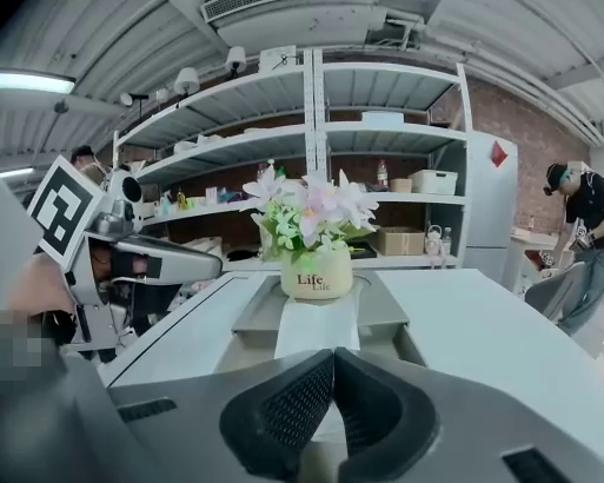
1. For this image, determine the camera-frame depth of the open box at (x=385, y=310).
21.7 cm
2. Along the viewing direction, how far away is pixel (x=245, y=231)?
185.5 cm
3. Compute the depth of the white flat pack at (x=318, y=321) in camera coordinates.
14.0 cm
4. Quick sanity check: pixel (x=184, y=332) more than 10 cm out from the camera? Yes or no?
yes
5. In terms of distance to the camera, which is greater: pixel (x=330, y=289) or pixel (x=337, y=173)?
pixel (x=337, y=173)
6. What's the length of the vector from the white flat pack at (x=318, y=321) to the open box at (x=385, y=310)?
13.1 cm
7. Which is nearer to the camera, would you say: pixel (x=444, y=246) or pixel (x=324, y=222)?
pixel (x=324, y=222)
